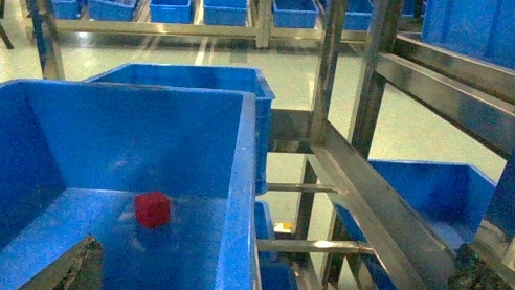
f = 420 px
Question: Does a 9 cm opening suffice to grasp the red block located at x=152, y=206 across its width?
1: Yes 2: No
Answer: 1

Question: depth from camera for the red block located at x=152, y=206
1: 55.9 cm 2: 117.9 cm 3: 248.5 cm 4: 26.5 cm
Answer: 1

